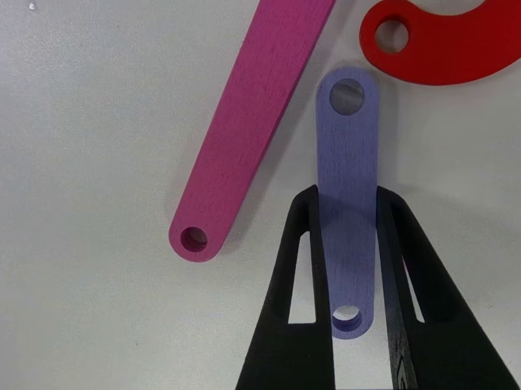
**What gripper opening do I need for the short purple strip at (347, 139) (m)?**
Close to 0.016 m.

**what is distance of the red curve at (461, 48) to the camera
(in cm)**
Approximately 10.7 cm.

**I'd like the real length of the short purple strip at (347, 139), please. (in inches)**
Looks like 3.3 in.

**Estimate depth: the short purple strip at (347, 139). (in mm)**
Roughly 110 mm.

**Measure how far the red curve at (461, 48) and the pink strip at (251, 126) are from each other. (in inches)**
Close to 2.5 in.

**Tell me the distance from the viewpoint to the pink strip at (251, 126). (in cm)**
It's 11.9 cm away.

